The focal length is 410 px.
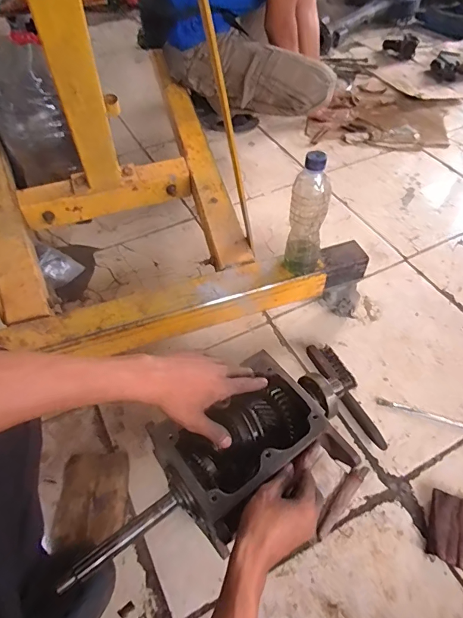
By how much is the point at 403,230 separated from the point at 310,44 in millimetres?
696

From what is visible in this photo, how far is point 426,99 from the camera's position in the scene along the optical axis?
150.3cm

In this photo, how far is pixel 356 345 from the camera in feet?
2.865

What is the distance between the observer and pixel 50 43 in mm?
612

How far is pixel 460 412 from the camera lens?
781 millimetres

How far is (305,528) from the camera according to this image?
45.0cm

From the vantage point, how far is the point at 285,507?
0.458 meters

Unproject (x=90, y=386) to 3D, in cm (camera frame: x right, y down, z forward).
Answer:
(-13.5, 7.5, 39.4)

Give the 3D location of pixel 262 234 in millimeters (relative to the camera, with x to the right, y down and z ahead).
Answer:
(83, -196, 1087)

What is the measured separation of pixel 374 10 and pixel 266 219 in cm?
145.0

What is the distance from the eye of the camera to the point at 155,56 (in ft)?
4.447

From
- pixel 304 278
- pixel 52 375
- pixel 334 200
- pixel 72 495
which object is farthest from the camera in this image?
pixel 334 200

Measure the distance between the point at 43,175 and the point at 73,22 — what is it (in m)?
0.568

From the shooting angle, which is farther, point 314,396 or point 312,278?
point 312,278

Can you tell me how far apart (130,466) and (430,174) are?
1.171 m

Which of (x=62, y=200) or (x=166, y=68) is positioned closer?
(x=62, y=200)

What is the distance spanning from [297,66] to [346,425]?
2.974 feet

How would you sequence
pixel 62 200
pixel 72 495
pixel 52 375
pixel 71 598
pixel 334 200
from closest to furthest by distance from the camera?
pixel 52 375
pixel 71 598
pixel 72 495
pixel 62 200
pixel 334 200

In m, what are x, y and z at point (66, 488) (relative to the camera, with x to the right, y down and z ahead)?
(-0.275, 0.298, 0.682)

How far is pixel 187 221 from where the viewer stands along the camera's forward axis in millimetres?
1121

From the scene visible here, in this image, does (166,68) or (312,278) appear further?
(166,68)

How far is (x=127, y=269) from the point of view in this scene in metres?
1.023

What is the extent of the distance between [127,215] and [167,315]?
0.516 m
